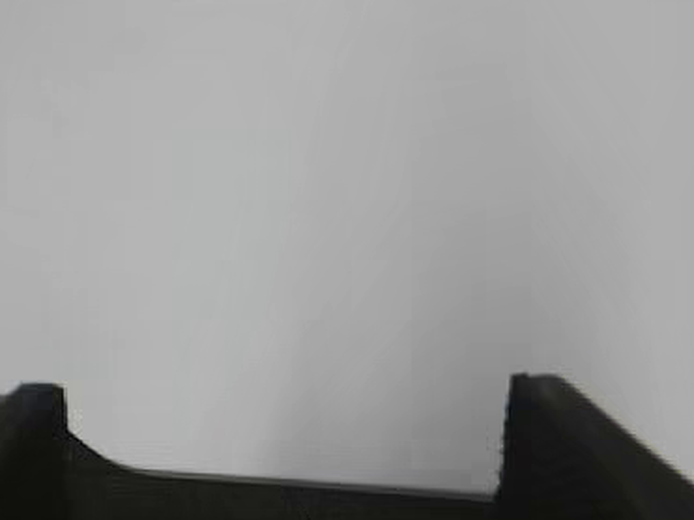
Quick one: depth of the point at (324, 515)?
104.3 cm.

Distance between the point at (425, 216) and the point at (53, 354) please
16.0 cm.

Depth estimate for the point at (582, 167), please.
39.3 cm.

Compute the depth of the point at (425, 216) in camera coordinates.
38.2 cm.

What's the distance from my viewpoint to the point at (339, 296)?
36.8 cm.

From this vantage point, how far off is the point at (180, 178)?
38.6 cm.

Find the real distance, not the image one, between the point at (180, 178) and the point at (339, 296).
8.6 cm.

